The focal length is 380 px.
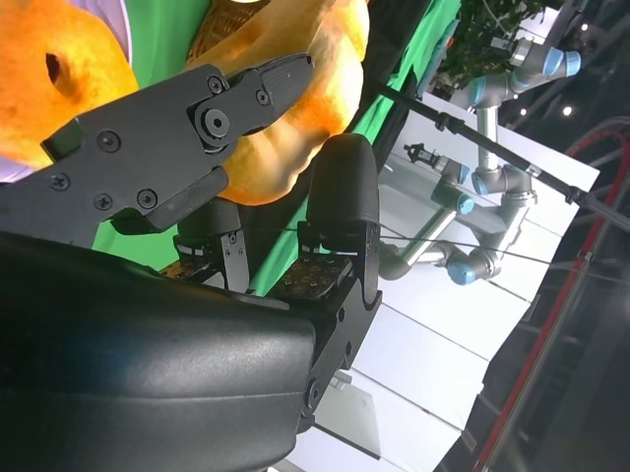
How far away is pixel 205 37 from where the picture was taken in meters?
0.341

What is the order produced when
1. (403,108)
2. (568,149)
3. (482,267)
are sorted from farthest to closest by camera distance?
(568,149)
(482,267)
(403,108)

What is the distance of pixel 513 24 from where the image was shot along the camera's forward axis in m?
2.971

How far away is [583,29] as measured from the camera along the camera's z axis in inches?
155.47

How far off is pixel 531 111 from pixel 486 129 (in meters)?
3.509

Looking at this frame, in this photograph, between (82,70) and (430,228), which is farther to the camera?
(430,228)

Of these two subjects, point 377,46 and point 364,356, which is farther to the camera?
point 364,356

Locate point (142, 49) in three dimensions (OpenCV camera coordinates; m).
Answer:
(-0.140, -0.147, 0.301)

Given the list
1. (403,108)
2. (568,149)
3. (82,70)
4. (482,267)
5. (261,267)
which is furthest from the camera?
(568,149)

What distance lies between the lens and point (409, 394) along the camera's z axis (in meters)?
1.753

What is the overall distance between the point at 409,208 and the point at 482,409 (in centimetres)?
255.6

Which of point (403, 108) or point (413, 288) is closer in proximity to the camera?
point (403, 108)

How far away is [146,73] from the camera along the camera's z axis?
1.038 feet

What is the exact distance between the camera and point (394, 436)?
174.8cm

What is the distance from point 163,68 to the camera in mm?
332

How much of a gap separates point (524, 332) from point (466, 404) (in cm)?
219.6

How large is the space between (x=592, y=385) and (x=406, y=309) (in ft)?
6.125

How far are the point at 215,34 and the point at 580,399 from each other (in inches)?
131.69

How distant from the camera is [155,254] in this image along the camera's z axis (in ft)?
1.568

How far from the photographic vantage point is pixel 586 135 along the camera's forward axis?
4132mm

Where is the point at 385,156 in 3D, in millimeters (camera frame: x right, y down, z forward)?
(233, -274, 1343)

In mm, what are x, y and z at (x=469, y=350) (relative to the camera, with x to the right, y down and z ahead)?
(706, 545, 1795)

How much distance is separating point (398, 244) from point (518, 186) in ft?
1.868
